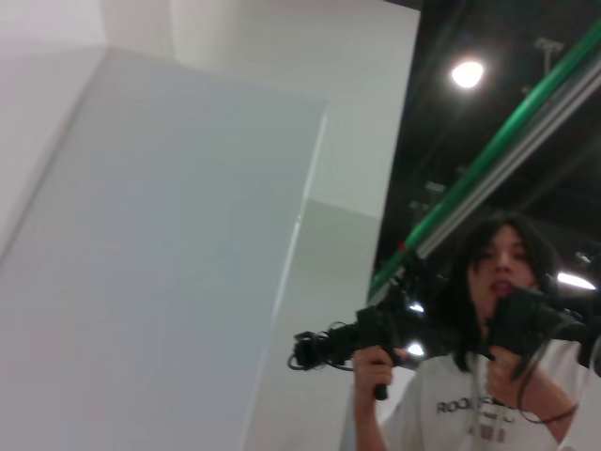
Tell which is farther away: the point at (223,62) or the point at (29,296). the point at (223,62)
Okay, the point at (120,369) versus the point at (472,31): which one's closer to the camera? the point at (120,369)
Which sits closer to the camera, the point at (424,55) or the point at (109,282), in this frame? the point at (109,282)
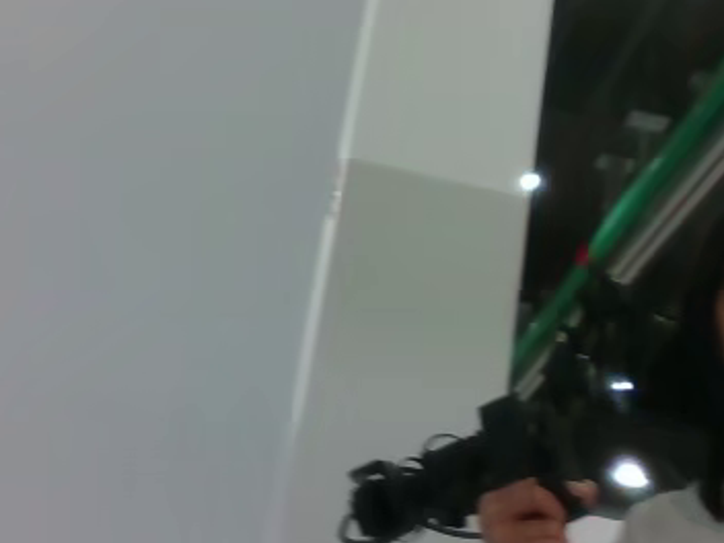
Tell which is farther away: the point at (609,13) or the point at (42,52). the point at (609,13)
Okay, the point at (681,31) versus the point at (502,474): which one's closer to the camera? the point at (502,474)
Which sits closer to the camera, the point at (301,83) or the point at (720,112), in this frame? the point at (301,83)
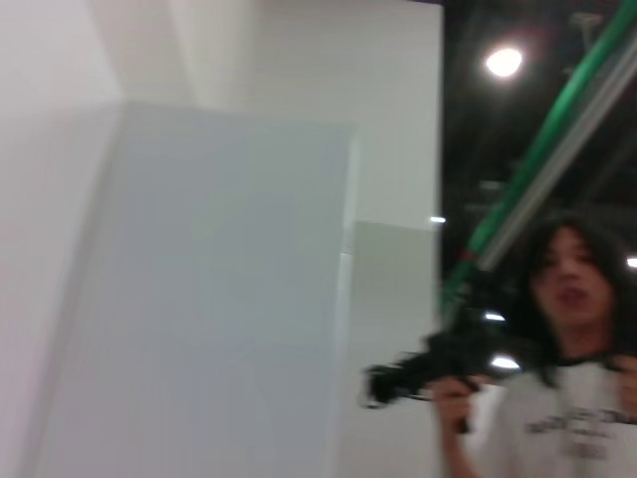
Tell which is farther away: the point at (496,461) or the point at (234,310). the point at (496,461)
Okay, the point at (403,209) versus the point at (485,171): which one's closer to the camera? the point at (403,209)
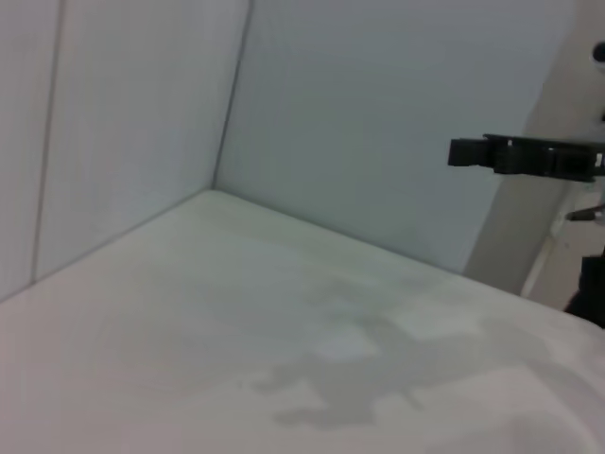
Tell which is farther away: the point at (388,403) or the point at (38,26). the point at (388,403)
Okay, the point at (425,65) versus the point at (126,201): which one's closer to the camera? the point at (126,201)
